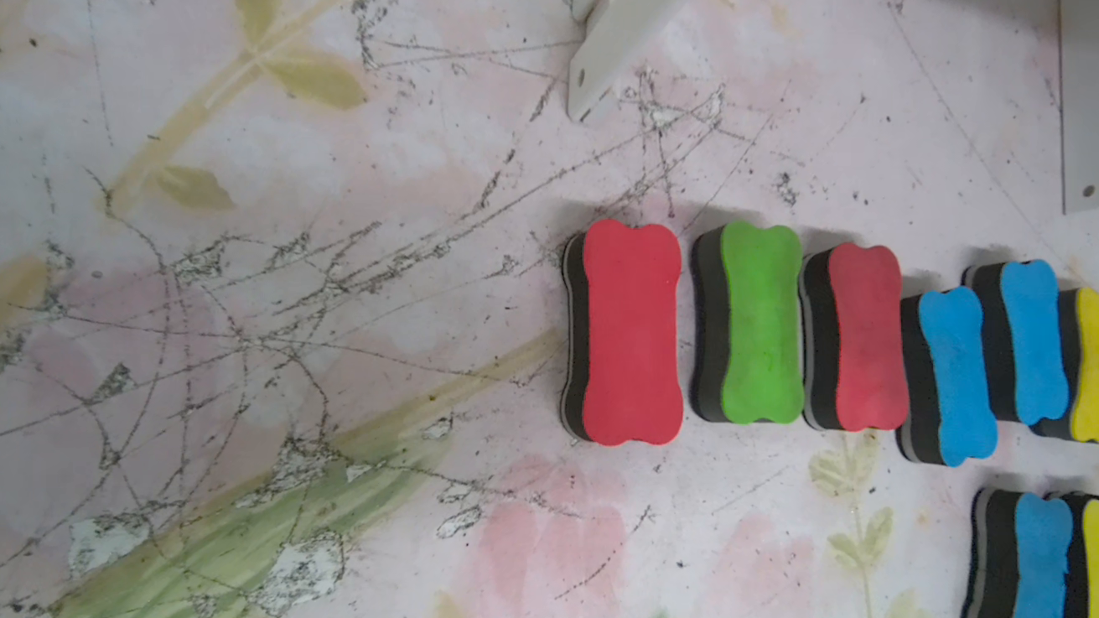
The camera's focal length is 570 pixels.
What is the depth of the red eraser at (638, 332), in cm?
20.3
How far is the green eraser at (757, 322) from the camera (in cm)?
21.2
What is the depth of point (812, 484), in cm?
24.1
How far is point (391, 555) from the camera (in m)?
0.182
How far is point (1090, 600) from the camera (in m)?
0.271
